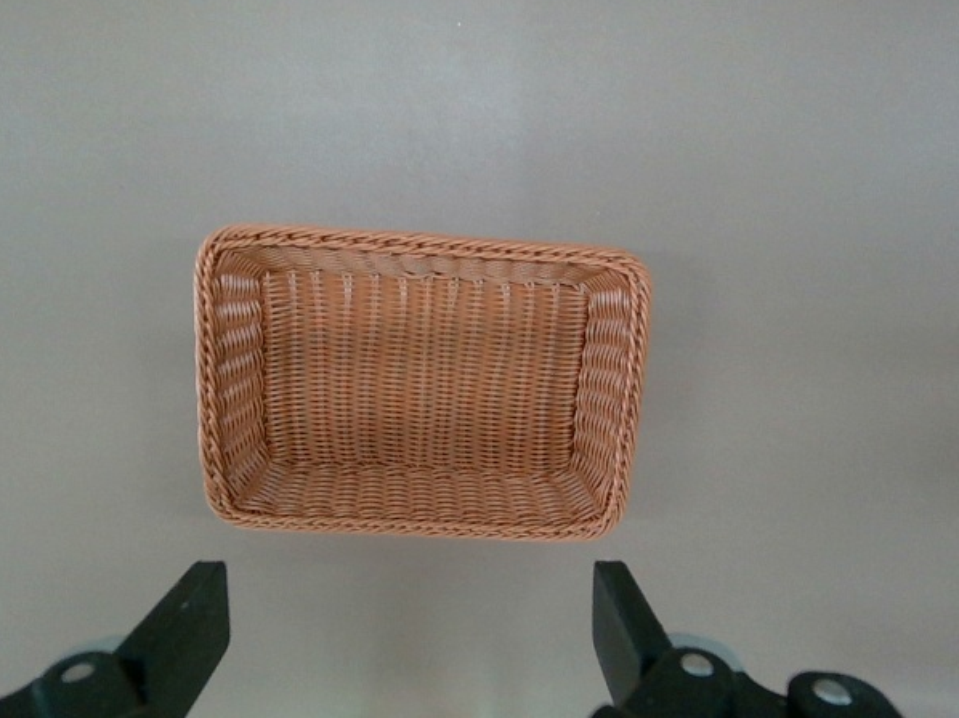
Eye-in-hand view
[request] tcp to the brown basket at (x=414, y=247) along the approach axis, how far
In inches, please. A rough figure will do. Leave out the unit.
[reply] 12
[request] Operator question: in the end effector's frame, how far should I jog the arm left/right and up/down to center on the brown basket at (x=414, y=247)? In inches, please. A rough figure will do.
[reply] left by 1; up by 4
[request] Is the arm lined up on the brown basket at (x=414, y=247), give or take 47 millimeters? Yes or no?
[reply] no
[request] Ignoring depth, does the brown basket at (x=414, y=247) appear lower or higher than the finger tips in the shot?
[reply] higher
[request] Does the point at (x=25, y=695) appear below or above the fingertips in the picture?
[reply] below
